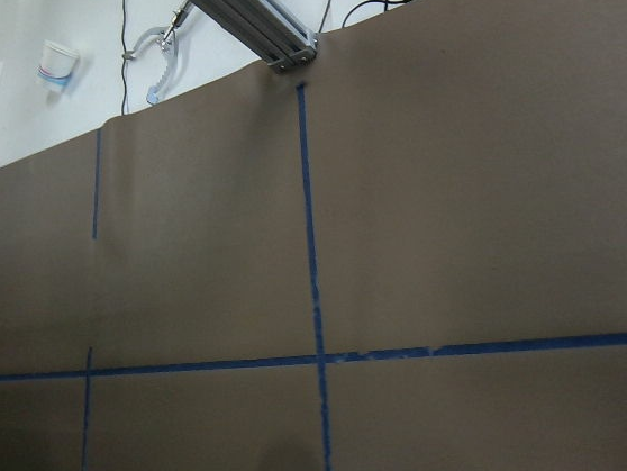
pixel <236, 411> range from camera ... 62.8 cm.
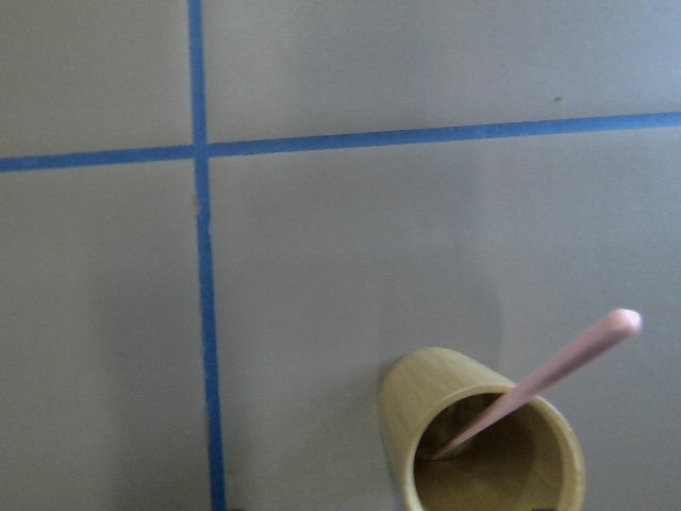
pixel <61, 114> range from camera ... 35.0 cm.
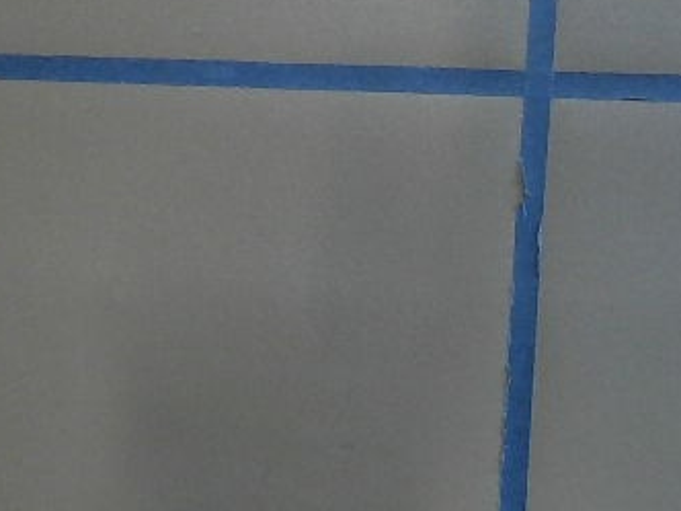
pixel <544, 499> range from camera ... 33.6 cm.
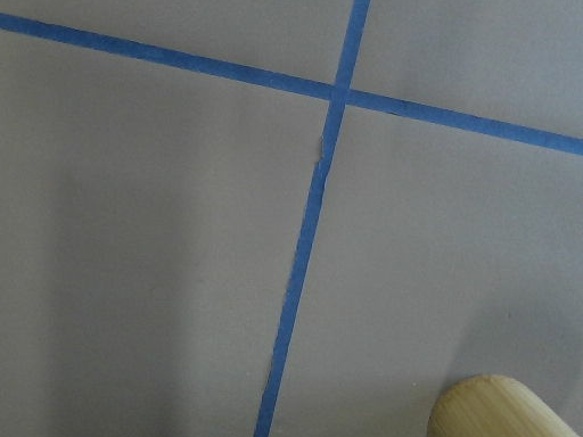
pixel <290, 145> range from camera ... 33.7 cm.
